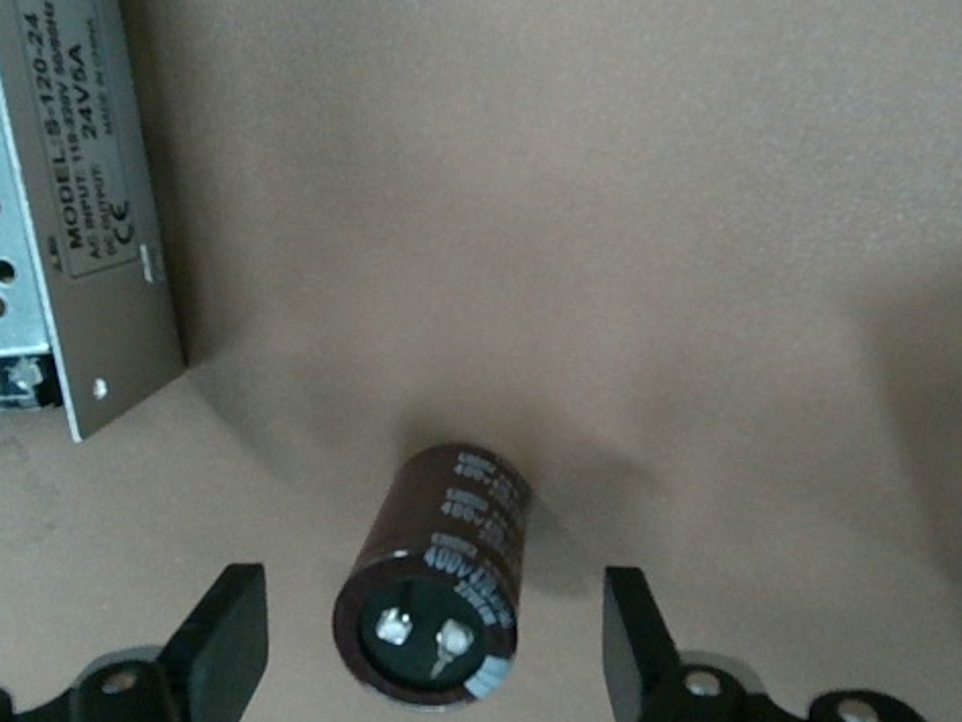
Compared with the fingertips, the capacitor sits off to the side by 0.3 cm to the right.
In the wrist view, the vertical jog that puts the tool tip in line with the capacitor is 2.9 cm up.
